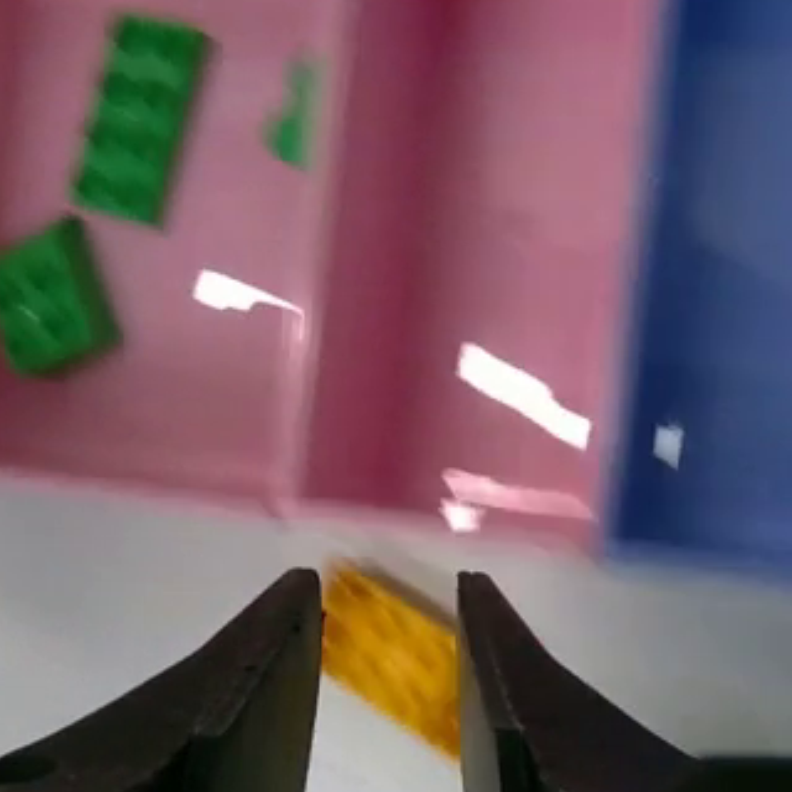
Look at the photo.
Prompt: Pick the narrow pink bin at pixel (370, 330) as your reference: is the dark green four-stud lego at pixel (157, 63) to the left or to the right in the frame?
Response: Left.

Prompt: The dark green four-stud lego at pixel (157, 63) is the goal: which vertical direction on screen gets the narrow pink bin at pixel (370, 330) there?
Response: Up.

